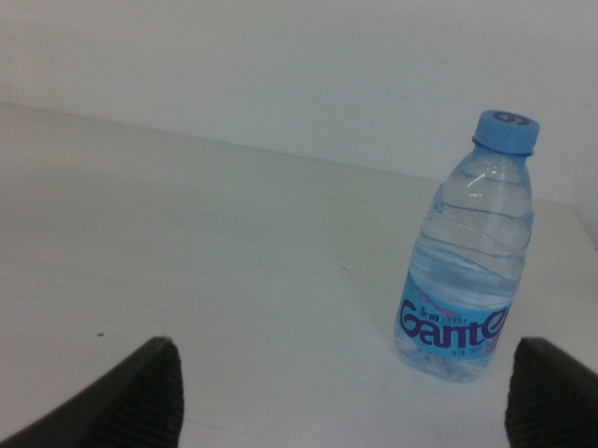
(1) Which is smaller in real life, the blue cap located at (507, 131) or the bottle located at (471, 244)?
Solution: blue cap
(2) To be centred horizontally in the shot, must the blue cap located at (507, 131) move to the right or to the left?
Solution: left
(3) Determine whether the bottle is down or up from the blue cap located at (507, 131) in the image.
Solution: down
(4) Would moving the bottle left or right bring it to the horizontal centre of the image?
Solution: left
